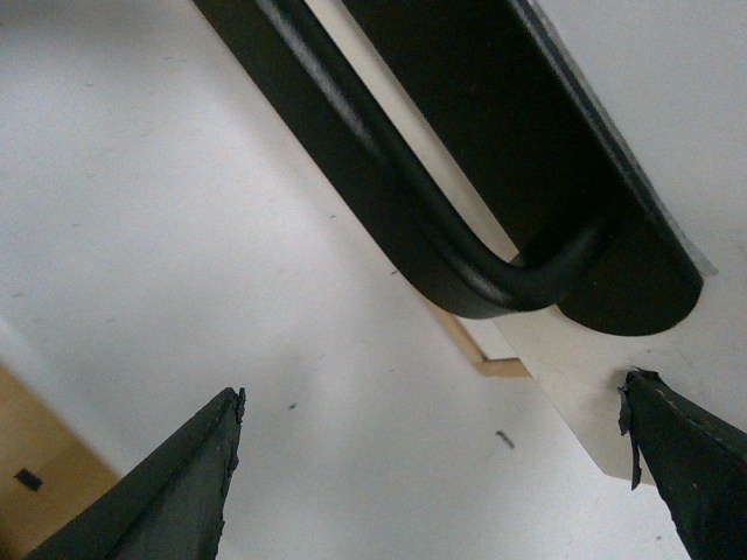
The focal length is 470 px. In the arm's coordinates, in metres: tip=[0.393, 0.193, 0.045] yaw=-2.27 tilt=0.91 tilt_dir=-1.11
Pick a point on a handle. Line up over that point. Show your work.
Handle: at (384, 197)
Where the gripper would land: (255, 404)
Offset right in the image ≈ -0.024 m (measured in the arm's xy plane; from this camera angle, the point appears right of the landing spot)
Offset up in the image ≈ 0.027 m
Image right, in the arm's axes = (cos(yaw), sin(yaw)) = (cos(-2.27), sin(-2.27)) = (-0.644, -0.765)
Image up, in the arm's axes = (-sin(yaw), cos(yaw)) = (0.765, -0.644)
Move = offset right · image right + offset up · image up = -0.024 · (-0.644, -0.765) + 0.027 · (0.765, -0.644) = (0.036, 0.001) m
Goal = tip + move = (0.393, 0.193) + (0.036, 0.001) = (0.429, 0.194) m
Distance to move = √(0.036² + 0.001²) = 0.036 m
Lined up already (within 0.02 m)? 0.036 ≥ 0.02, so no
